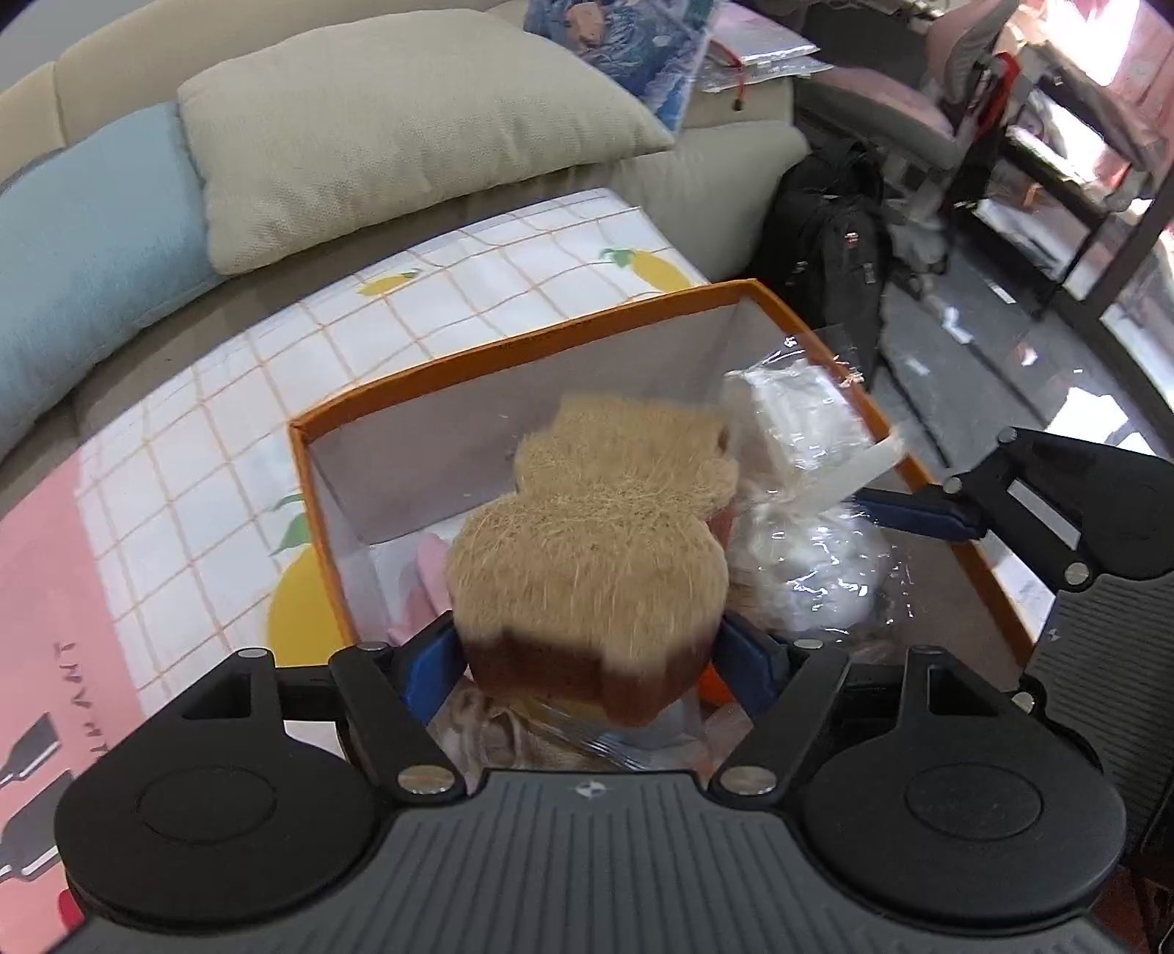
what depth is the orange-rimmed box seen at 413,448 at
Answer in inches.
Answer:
Approx. 8.5 inches.
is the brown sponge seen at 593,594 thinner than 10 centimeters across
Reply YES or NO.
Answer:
YES.
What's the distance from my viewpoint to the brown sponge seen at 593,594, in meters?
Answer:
Approx. 0.123 meters.
